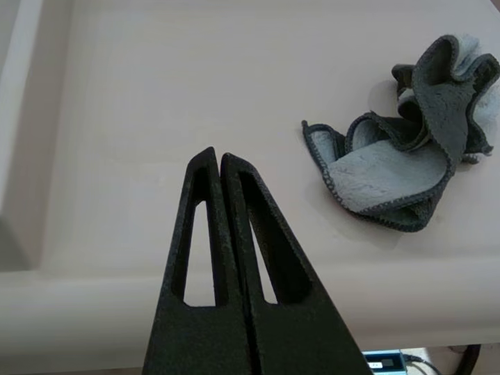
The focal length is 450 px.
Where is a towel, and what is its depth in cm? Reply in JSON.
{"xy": [387, 163], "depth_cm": 25.8}
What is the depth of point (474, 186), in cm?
29.2
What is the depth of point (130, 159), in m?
0.292
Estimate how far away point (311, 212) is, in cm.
27.6
